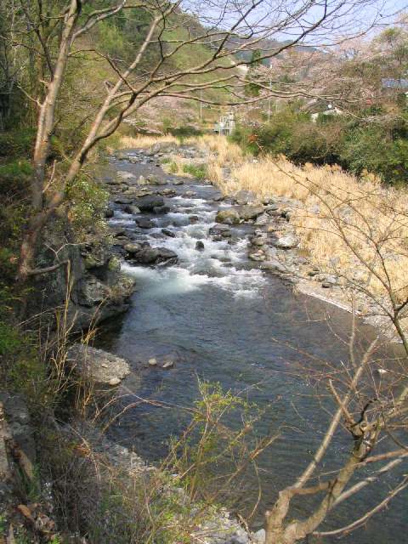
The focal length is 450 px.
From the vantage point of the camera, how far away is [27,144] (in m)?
7.08

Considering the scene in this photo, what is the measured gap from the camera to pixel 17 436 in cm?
265

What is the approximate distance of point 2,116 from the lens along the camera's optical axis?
26.9ft

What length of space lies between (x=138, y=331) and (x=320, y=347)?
9.48 feet

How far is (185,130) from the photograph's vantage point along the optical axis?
113ft

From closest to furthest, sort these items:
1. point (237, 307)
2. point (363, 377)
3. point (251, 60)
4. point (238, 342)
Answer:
1. point (251, 60)
2. point (363, 377)
3. point (238, 342)
4. point (237, 307)

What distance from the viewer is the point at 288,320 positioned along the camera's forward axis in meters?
7.72

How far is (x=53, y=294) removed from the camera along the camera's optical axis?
6020 mm

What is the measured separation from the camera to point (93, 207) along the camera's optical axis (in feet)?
26.7

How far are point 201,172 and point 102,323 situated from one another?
1361 cm

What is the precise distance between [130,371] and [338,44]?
15.3ft

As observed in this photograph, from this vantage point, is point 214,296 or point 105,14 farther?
point 214,296

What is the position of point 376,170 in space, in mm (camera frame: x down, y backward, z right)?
(-3211, -14211, 5469)

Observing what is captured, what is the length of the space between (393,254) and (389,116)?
5.87 metres

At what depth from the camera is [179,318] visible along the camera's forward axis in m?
7.78

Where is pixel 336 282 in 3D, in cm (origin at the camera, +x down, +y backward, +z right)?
(22, -913, 269)

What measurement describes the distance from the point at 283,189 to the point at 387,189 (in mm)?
3865

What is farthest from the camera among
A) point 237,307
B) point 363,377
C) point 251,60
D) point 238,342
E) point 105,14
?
point 237,307

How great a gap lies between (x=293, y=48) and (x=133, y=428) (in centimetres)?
412

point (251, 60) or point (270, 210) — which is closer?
point (251, 60)

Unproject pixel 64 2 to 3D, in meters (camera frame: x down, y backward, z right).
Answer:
(-4.05, -6.77, -2.11)

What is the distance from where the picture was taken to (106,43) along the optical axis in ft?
30.4

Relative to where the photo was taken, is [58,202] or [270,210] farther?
[270,210]
